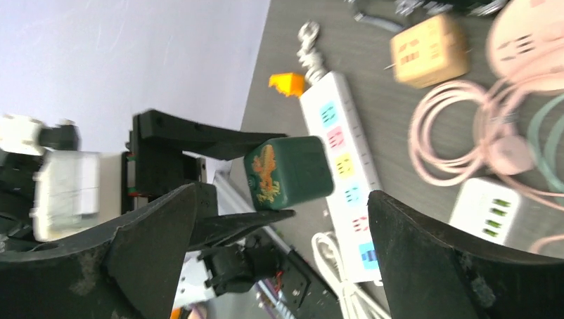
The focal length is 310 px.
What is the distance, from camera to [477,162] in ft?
0.992

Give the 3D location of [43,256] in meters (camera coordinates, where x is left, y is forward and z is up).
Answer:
(0.048, 0.062, -0.020)

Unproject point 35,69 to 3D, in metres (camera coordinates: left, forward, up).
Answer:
(0.420, 0.521, 0.154)

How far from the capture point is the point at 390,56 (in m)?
0.408

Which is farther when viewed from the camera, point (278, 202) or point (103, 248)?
point (278, 202)

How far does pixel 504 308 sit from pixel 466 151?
0.320 metres

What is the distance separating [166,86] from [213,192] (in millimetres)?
450

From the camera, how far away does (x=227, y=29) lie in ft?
2.234

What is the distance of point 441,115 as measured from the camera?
353 mm

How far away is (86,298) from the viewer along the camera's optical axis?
0.230ft

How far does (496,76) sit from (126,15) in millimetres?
597

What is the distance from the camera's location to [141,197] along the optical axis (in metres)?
0.216

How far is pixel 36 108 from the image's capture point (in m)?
0.543

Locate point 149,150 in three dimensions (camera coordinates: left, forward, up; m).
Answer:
(0.097, 0.223, 0.006)

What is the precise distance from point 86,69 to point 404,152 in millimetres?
569

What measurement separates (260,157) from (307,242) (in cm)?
32.4

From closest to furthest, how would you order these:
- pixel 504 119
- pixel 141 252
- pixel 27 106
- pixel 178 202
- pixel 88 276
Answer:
1. pixel 88 276
2. pixel 141 252
3. pixel 178 202
4. pixel 504 119
5. pixel 27 106

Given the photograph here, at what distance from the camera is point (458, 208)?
0.309m

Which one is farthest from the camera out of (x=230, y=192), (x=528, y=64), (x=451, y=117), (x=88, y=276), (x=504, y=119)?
(x=230, y=192)

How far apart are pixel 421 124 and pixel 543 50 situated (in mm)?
135

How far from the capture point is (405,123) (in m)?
0.391

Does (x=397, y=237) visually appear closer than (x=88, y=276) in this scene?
No

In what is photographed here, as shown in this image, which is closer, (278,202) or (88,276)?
(88,276)
